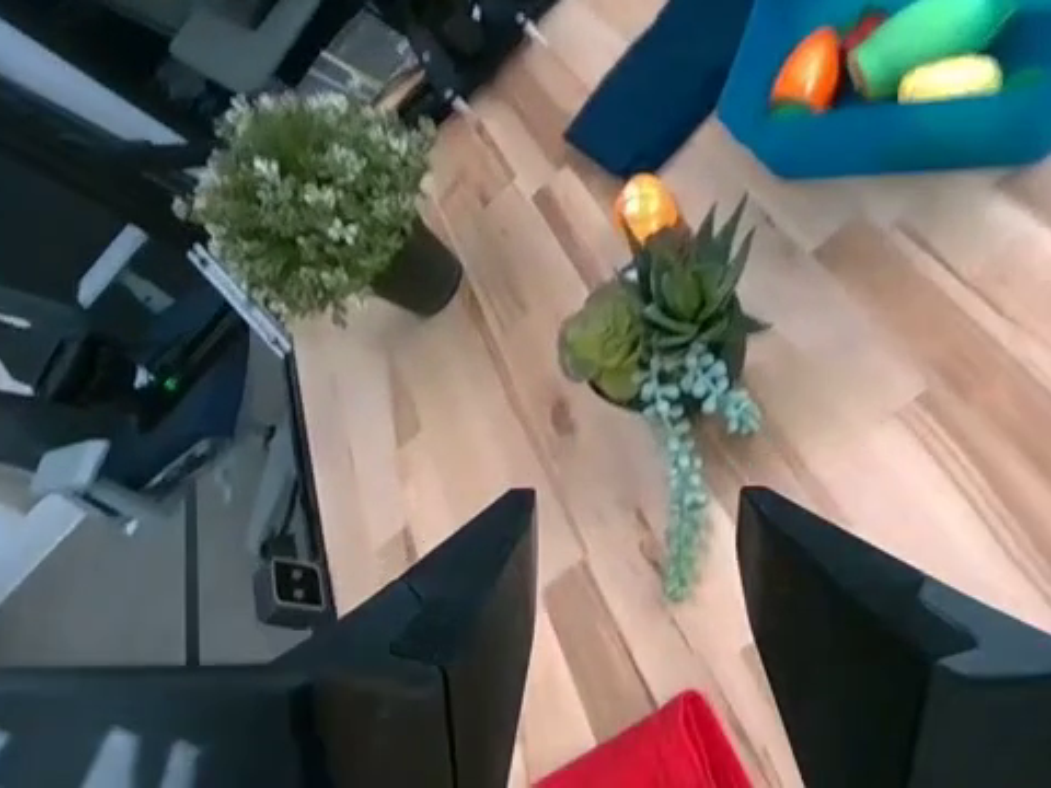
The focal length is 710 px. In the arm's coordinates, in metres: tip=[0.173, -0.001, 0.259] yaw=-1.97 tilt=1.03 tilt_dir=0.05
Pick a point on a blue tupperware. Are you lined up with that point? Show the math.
Blue tupperware: at (1006, 130)
Spot straight below the gripper: (980, 697)
Error right in the picture ~ 0.085 m
Error up in the picture ~ 0.256 m
Picture right, in the arm's axes = (cos(yaw), sin(yaw)) = (cos(-1.97), sin(-1.97)) = (-0.389, -0.921)
Picture up, in the arm's axes = (-sin(yaw), cos(yaw)) = (0.921, -0.389)
Move = error right * picture right + error up * picture up = 0.085 * (-0.389, -0.921) + 0.256 * (0.921, -0.389) = (0.203, -0.178) m
New position = tip + move = (0.173, -0.001) + (0.203, -0.178) = (0.376, -0.179) m
Length of the move = sqrt(0.203**2 + (-0.178)**2) = 0.270 m
Lined up (within 0.02 m)? 0.270 >= 0.02, so no
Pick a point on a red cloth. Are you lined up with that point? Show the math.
Red cloth: at (668, 754)
Spot straight below the gripper: (980, 697)
Error right in the picture ~ -0.145 m
Error up in the picture ~ -0.017 m
Picture right, in the arm's axes = (cos(yaw), sin(yaw)) = (cos(-1.97), sin(-1.97)) = (-0.389, -0.921)
Picture up, in the arm's axes = (-sin(yaw), cos(yaw)) = (0.921, -0.389)
Move = error right * picture right + error up * picture up = -0.145 * (-0.389, -0.921) + (-0.017) * (0.921, -0.389) = (0.041, 0.140) m
New position = tip + move = (0.173, -0.001) + (0.041, 0.140) = (0.214, 0.139) m
Length of the move = sqrt(0.041**2 + 0.140**2) = 0.146 m
Lined up (within 0.02 m)? 0.146 >= 0.02, so no
